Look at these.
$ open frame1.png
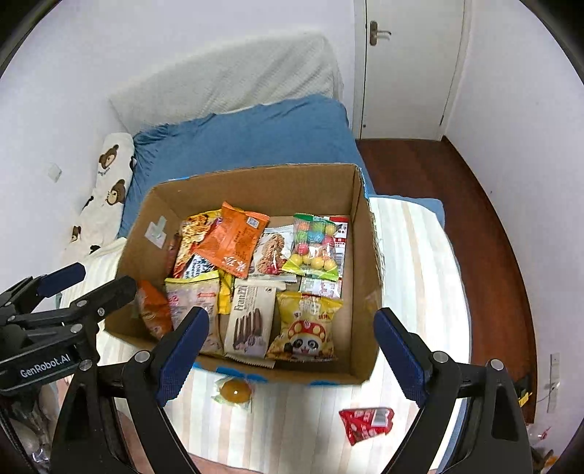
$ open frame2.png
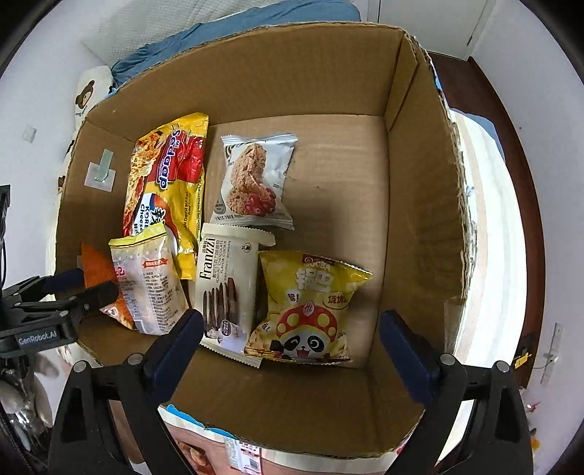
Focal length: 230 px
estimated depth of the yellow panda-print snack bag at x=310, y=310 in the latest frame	6.1 in
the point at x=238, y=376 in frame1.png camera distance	6.8 in
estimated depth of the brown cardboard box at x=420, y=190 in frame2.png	4.5 in
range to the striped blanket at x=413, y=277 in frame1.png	11.2 in
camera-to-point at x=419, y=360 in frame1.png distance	2.6 in
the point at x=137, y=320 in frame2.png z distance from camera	7.0 in
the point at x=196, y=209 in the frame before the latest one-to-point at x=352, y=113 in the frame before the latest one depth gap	42.2 in
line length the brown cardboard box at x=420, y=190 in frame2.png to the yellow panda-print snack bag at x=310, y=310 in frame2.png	4.3 in
